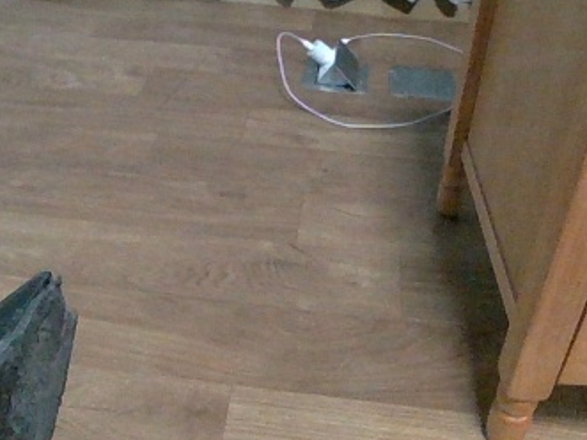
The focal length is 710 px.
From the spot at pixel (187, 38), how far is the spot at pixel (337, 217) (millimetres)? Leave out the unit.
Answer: 615
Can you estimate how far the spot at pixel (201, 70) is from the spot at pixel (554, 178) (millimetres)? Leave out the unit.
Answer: 893
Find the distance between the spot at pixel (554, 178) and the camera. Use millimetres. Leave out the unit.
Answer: 526
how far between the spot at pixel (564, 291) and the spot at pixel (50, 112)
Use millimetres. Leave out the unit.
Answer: 891
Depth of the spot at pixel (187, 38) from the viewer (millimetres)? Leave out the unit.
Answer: 1401
